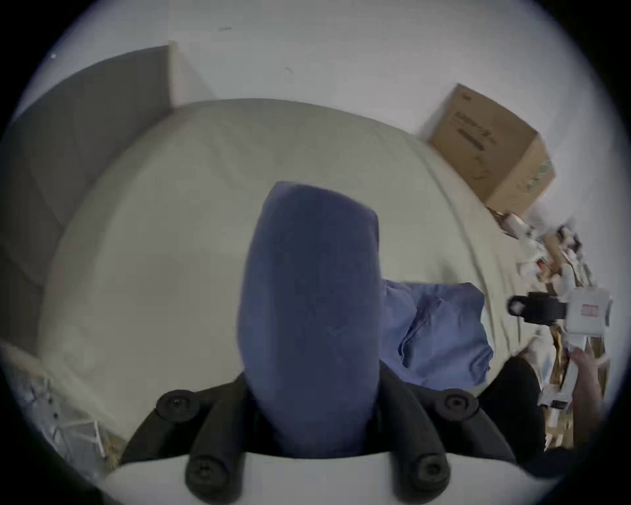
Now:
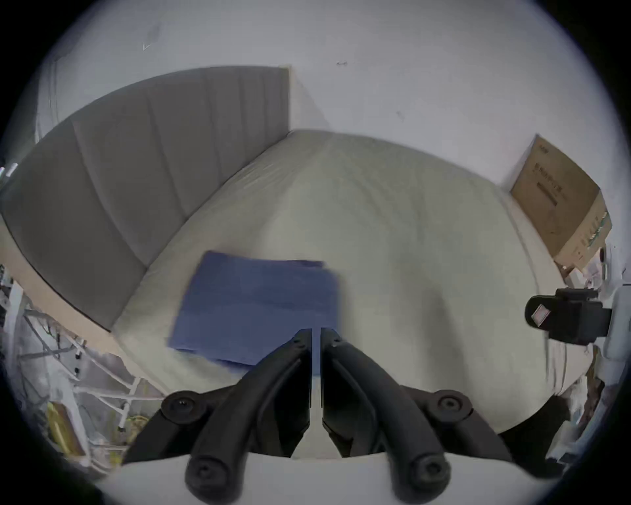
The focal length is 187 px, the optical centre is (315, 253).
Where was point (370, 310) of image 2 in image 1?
[184, 290]
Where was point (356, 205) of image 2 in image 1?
[200, 170]
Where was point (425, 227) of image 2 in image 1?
[284, 176]
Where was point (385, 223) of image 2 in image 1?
[229, 181]
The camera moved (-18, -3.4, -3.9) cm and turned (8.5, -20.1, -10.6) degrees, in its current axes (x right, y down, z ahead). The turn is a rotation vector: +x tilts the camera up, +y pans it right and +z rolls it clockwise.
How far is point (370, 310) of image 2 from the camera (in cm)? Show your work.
Same point in image 1: (184, 290)
Lens distortion: too large to triangulate
Depth ≈ 27.1 cm
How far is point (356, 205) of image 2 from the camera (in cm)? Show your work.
Same point in image 1: (200, 170)
Lens distortion: too large to triangulate
Depth ≈ 43.5 cm
